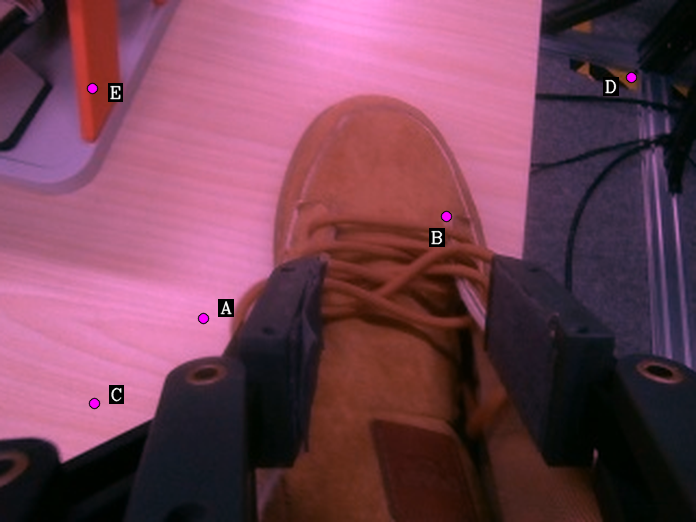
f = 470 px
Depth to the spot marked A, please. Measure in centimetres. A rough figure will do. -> 26
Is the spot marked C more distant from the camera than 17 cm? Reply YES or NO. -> YES
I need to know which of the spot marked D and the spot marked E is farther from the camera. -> spot marked D
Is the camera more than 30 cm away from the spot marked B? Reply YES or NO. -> NO
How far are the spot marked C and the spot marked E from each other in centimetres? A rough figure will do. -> 16
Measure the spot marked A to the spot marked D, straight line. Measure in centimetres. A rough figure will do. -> 135
